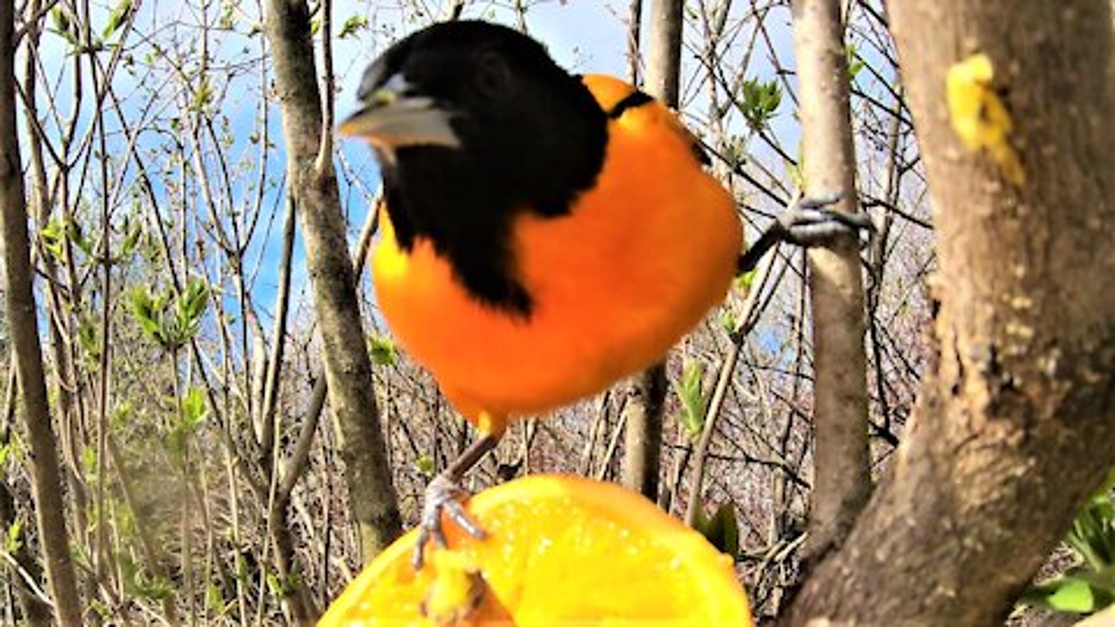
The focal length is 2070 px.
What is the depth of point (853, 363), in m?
0.362
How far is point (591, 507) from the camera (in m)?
0.349
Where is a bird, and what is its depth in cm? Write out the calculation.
Location: (535, 231)
Opposite edges: (442, 26), (609, 384)
Apparent span = √((609 - 442)² + (384 - 26)²) = 395 px
True span ≈ 7.0 cm
Distance = focal length × true span / apparent span = 2070 × 7.0 / 395 = 36.7 cm
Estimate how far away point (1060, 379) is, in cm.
28.0
